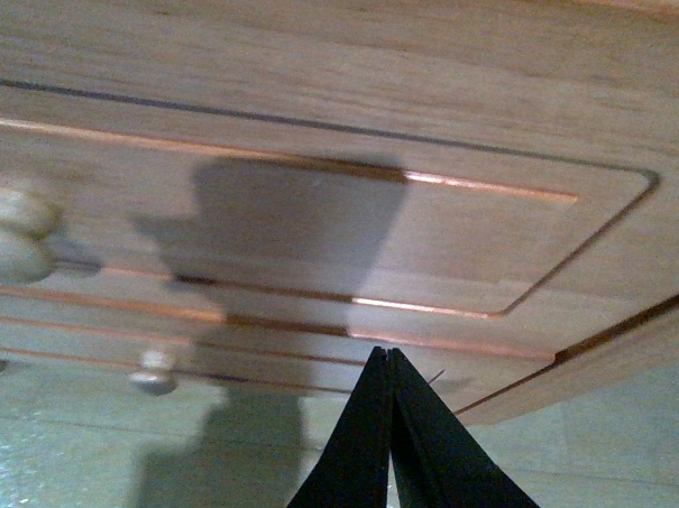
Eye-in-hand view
What is the distance between the camera and point (439, 427)? In centimeters, please. Depth: 7.3 cm.
What distance is point (477, 99) from the camera at? In centimeters, please. It's about 8.0 cm away.
For point (600, 203) and point (257, 25), which is farther from the camera? Looks like point (600, 203).
point (76, 103) further than 6 cm from cam
(yes/no) Yes
Find the depth of point (302, 83). In centimeters, please. Depth: 8.0 cm.
Camera distance of point (630, 126)? In centimeters, please. Point (630, 126) sits about 8.2 cm away.
need distance point (76, 103) to point (439, 427)
In centimeters, please. Roughly 9.0 cm.
